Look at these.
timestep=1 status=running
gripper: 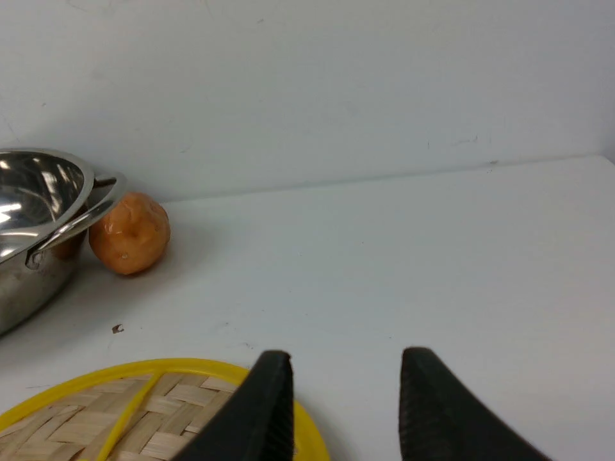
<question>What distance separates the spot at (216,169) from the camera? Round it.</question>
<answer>23 inches</answer>
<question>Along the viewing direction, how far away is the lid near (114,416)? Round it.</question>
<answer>12 inches</answer>
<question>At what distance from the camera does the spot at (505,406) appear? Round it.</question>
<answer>13 inches</answer>
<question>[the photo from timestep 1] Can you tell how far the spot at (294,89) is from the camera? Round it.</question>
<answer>21 inches</answer>
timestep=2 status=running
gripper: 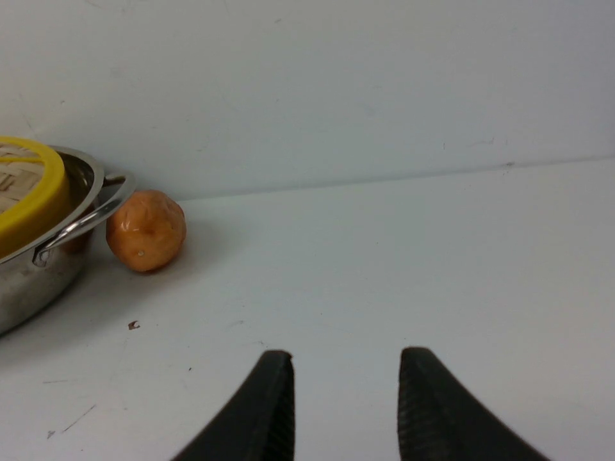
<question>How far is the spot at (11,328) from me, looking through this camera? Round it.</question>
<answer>17 inches</answer>
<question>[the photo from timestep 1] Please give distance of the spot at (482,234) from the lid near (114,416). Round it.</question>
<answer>12 inches</answer>
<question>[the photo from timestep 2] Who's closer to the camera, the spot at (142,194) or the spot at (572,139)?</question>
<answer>the spot at (142,194)</answer>
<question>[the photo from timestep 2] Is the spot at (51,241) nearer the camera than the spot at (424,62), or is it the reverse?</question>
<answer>the spot at (51,241)</answer>
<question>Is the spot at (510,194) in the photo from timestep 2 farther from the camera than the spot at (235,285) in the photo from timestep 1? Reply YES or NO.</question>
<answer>YES</answer>
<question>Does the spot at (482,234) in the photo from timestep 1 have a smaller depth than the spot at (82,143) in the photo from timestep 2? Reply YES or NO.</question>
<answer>YES</answer>
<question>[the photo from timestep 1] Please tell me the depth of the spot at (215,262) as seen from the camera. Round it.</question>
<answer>19 inches</answer>
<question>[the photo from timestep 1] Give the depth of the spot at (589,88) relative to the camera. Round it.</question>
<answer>21 inches</answer>
